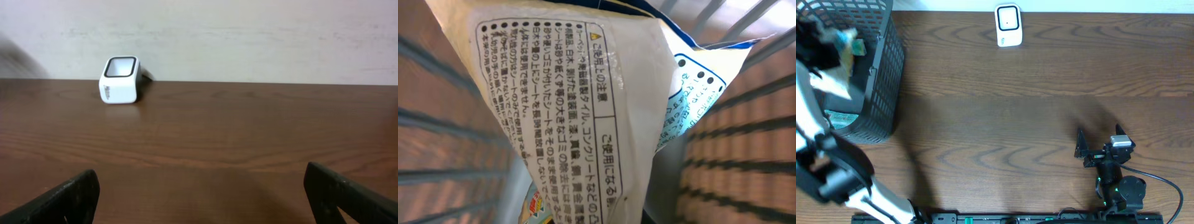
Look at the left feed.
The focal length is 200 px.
whats closer to the camera the spot at 166,127 or the pale wall at 249,37
Use a full sentence.
Comparing the spot at 166,127 and the pale wall at 249,37, the smaller distance from the camera belongs to the spot at 166,127.
Which sits further from the lens, the spot at 119,146 or the scanner at 120,79? Use a full sentence.
Of the scanner at 120,79 and the spot at 119,146, the camera is farther from the scanner at 120,79.
Which is closer to the camera if you compare the spot at 191,28 and the spot at 292,135? Use a full sentence.
From the camera's viewpoint, the closer of the spot at 191,28 and the spot at 292,135 is the spot at 292,135.
What's the distance to the spot at 380,13 from the camera position? Tell me briefly.
The camera is separated from the spot at 380,13 by 48.4cm.
If I'm looking through this camera, how far away is the spot at 98,158? Use a full sentence.
In this image, the depth of the spot at 98,158 is roughly 34.0cm.
Depth to the spot at 378,161, please. Use a full sentence.
Judging by eye, the spot at 378,161 is 32.0cm from the camera.
Could you tell me how far apart the scanner at 120,79 and the spot at 380,13 really are? Use a full sentence.
The real-world distance between the scanner at 120,79 and the spot at 380,13 is approximately 64.6cm.
